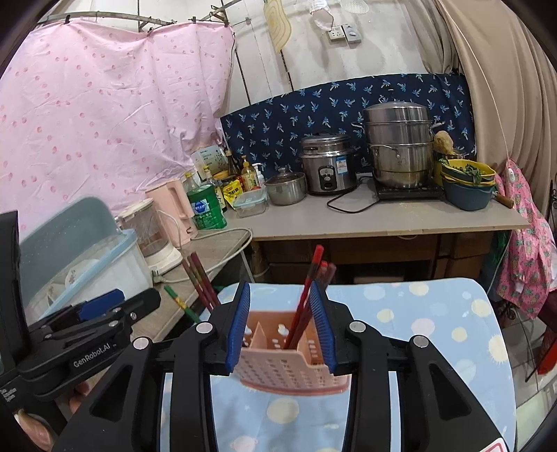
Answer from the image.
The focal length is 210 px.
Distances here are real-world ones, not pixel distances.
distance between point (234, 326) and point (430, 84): 1.251m
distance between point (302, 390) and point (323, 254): 0.584m
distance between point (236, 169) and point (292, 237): 0.640m
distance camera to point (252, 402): 0.274m
